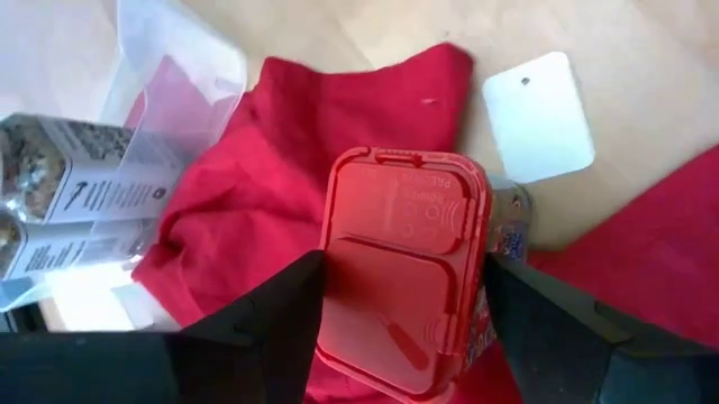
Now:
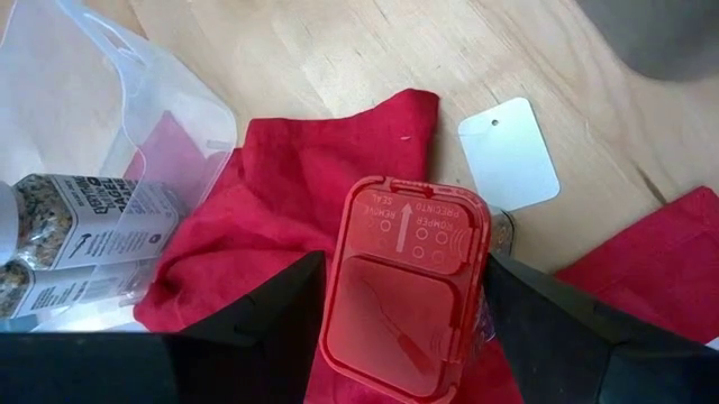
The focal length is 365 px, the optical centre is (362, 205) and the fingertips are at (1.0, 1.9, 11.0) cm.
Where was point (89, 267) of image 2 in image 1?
[87, 223]
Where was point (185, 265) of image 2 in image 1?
[189, 223]
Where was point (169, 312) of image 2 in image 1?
[171, 276]
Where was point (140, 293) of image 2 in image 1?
[142, 254]
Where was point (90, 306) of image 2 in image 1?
[91, 270]
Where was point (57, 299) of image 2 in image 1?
[54, 260]
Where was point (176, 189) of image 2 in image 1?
[180, 139]
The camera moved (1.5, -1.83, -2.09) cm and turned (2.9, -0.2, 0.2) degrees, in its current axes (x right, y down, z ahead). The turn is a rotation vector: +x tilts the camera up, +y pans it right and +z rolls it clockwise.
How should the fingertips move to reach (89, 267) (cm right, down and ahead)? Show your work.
In image 1: (87, 223)
Lens distortion: small
With the camera's turn undone = (87, 223) rotated by (-2.9, 0.2, -0.2) degrees = (88, 242)
Disparity in y = 242 − 267 = -25 px
Pixels from centre = 242 − 205 = 37 px
Depth = (focal length × move down − pixels from centre × move ahead) / disparity = (365 × (-1.83) − 37 × (-2.09)) / (-25) = (-667.95 − (-77.33)) / (-25) = -590.62 / (-25) = 23.6 cm
Right of the camera ≈ -17.9 cm
Down from the camera ≈ 4.1 cm
From the fingertips = (right, down, depth) − fingertips = (-17.9, 4.1, 23.6) − (1.0, 1.9, 11.0) = (-18.9, 2.2, 12.6) cm
Would closing now pinch that exact spot? no
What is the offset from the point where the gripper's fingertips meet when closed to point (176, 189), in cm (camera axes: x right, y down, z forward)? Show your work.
In image 1: (180, 139)
Lens distortion: small
With the camera's turn undone = (180, 139) rotated by (-2.9, 0.2, -0.2) degrees = (183, 159)
Disparity in y = 159 − 189 = -30 px
Pixels from centre = 159 − 205 = -46 px
Depth = (focal length × move down − pixels from centre × move ahead) / disparity = (365 × (-1.83) − (-46) × (-2.09)) / (-30) = (-667.95 − 96.14) / (-30) = -764.09 / (-30) = 25.5 cm
Right of the camera = (x − centre x) × depth / focal length = (176 − 362) × 25.5 / 365 = -13.0 cm
Down from the camera = (y − centre y) × depth / focal length = (189 − 205) × 25.5 / 365 = -1.1 cm
From the fingertips = (right, down, depth) − fingertips = (-13.0, -1.1, 25.5) − (1.0, 1.9, 11.0) = (-14.0, -3.0, 14.5) cm
Would closing now pinch that exact spot? no
